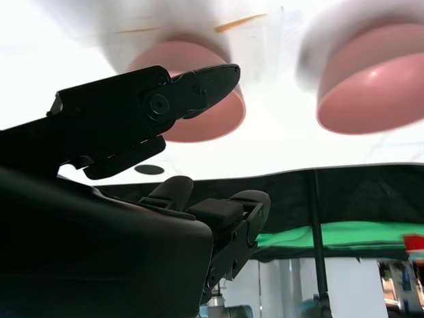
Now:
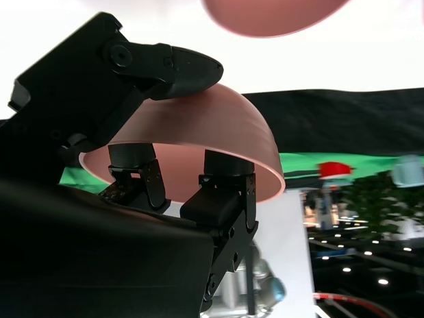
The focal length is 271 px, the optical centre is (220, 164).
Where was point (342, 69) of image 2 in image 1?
out of view
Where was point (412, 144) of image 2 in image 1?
out of view
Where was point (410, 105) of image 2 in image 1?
out of view
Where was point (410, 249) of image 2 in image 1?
out of view
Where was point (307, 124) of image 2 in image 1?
[389, 192]
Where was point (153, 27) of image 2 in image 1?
[257, 118]
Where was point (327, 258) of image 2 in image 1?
out of view
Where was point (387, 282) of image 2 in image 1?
out of view
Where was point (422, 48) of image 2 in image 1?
out of view
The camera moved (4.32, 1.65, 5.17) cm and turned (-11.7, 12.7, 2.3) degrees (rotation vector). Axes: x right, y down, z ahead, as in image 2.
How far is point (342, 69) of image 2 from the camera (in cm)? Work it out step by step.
In image 1: out of view, so can't triangulate
Estimated depth ≈ 44.7 cm
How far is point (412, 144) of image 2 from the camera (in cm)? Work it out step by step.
In image 1: out of view, so can't triangulate
Estimated depth ≈ 75.5 cm
